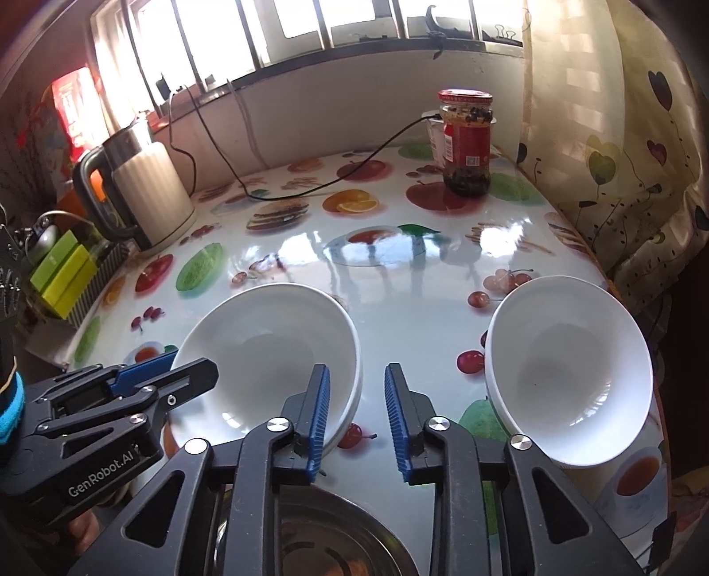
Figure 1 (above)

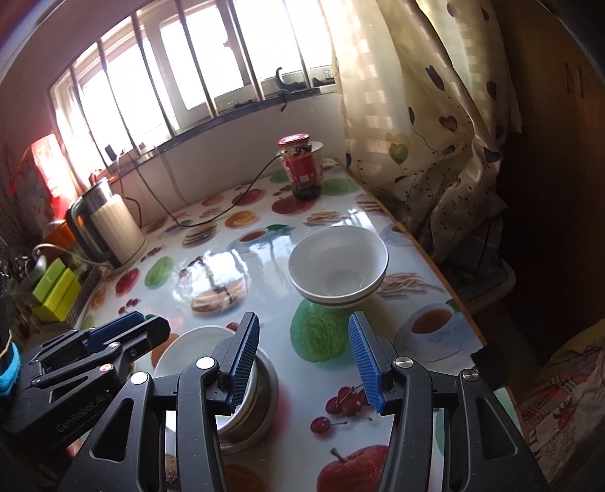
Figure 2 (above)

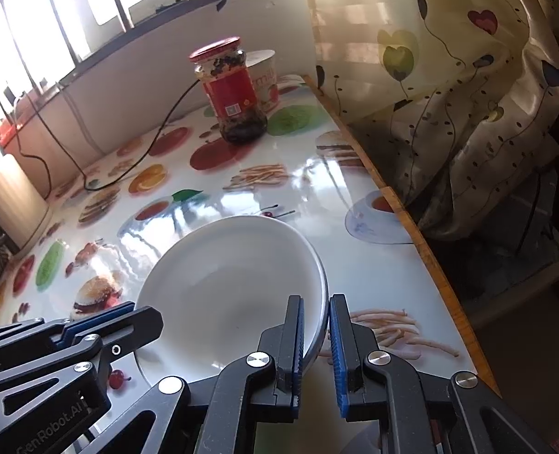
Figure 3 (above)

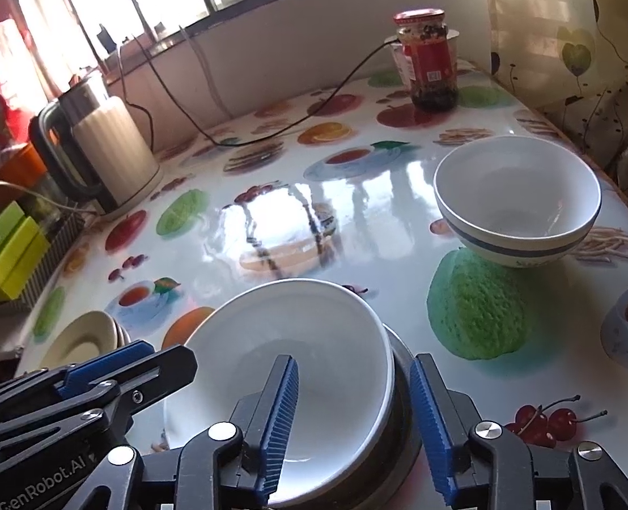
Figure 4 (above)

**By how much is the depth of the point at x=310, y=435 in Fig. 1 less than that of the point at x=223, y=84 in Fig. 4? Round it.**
0.55 m

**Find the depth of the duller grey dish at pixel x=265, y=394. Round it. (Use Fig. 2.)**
approx. 0.17 m

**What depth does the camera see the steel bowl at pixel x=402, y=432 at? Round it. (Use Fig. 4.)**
approx. 0.13 m

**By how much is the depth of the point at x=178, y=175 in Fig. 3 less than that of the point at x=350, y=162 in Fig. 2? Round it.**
0.22 m

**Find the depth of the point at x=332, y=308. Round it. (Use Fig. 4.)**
approx. 0.16 m

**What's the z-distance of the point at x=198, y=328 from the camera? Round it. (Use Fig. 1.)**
approx. 0.15 m

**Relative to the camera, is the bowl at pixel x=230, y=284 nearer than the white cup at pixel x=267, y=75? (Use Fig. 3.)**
yes

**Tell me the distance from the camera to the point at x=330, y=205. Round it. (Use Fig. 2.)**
approx. 0.45 m

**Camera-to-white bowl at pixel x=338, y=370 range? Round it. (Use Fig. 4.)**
approx. 0.16 m

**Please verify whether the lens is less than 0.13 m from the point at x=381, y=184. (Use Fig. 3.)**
no

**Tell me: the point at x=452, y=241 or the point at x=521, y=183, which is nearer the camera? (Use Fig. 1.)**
the point at x=452, y=241

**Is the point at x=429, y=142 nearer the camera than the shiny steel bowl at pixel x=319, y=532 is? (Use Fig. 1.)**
no

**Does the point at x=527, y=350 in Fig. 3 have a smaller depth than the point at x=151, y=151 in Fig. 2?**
yes

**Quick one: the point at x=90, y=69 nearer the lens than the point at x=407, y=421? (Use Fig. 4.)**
no

